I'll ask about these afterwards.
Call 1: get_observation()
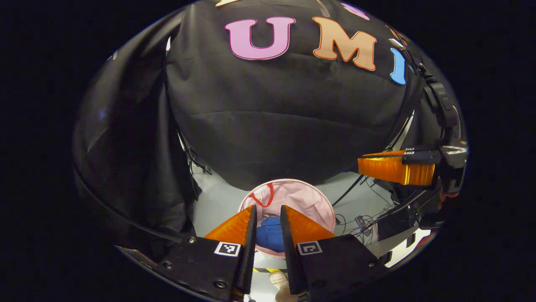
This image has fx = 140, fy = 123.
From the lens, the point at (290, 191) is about 58.2 centimetres away.
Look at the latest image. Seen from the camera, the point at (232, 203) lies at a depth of 82.9 centimetres.
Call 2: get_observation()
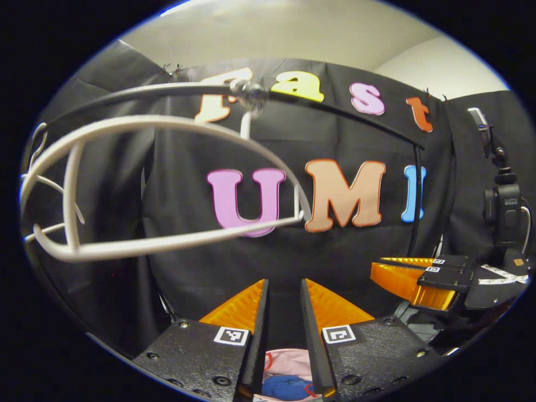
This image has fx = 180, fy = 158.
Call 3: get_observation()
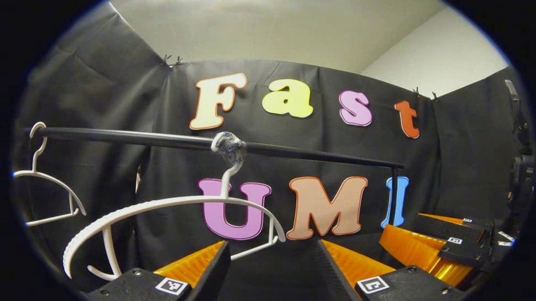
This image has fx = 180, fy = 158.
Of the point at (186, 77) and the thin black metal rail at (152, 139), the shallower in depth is the thin black metal rail at (152, 139).
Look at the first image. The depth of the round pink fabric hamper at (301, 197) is 56.5 centimetres.
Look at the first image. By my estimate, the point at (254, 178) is 81.5 centimetres from the camera.
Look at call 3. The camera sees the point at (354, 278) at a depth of 7.1 centimetres.
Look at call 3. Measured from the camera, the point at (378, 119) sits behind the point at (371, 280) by 74.8 centimetres.
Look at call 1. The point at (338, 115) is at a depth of 54.5 centimetres.
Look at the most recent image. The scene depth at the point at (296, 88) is 81.9 centimetres.
